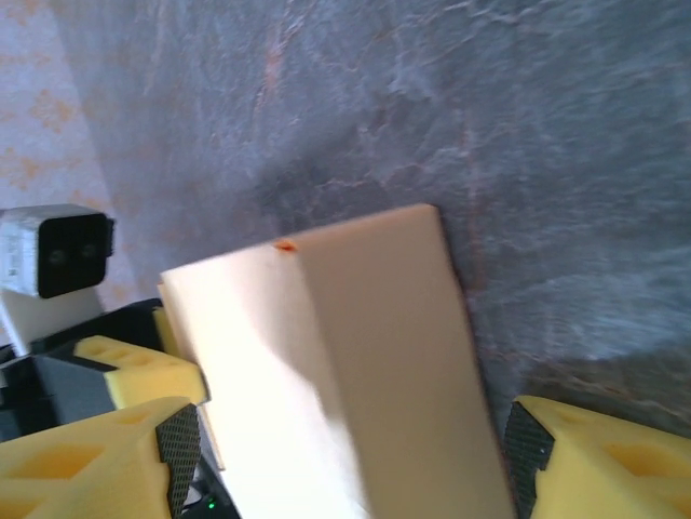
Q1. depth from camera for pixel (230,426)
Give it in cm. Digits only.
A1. 17.4

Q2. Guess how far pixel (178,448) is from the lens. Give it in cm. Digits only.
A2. 8.5

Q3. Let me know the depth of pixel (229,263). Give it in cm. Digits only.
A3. 11.5

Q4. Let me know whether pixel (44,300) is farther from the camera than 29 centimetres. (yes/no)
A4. No

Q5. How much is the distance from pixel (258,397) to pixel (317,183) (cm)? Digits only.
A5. 7.1

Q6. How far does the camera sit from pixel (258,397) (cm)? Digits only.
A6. 13.0

